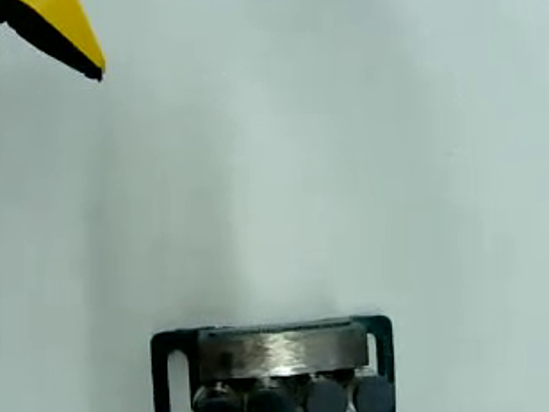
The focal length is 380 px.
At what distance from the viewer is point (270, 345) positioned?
0.526 feet

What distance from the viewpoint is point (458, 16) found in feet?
1.016

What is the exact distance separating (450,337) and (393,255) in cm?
6.7

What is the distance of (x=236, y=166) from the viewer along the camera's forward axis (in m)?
0.232

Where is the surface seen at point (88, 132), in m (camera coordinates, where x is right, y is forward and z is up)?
(-0.122, 0.229, 0.052)

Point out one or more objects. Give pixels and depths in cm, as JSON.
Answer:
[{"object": "rubber stopper", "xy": [220, 409], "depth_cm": 12.1}, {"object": "vise", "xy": [175, 354], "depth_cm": 19.1}]

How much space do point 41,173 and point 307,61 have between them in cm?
20.2

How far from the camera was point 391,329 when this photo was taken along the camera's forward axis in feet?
0.680

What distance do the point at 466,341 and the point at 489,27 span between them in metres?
0.302

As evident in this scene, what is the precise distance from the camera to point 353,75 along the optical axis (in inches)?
10.43

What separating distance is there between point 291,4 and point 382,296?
233 mm

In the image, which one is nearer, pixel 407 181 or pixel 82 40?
pixel 82 40

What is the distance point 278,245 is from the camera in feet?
0.722

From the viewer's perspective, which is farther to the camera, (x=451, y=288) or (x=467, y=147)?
(x=467, y=147)

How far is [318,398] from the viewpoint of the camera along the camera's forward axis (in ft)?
0.448

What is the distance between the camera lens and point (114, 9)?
266 mm

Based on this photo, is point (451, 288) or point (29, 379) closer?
point (29, 379)

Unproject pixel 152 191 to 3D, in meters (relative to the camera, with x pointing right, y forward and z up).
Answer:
(-0.073, 0.221, 0.009)
